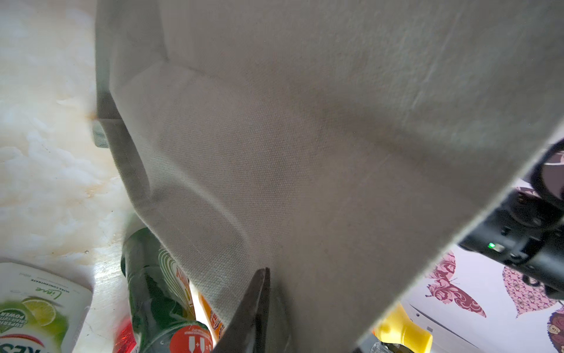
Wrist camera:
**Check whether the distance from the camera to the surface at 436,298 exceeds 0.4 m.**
yes

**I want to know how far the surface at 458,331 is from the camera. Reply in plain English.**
I'd estimate 0.621 m.

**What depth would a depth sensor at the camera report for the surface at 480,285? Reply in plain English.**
0.561 m, roughly.

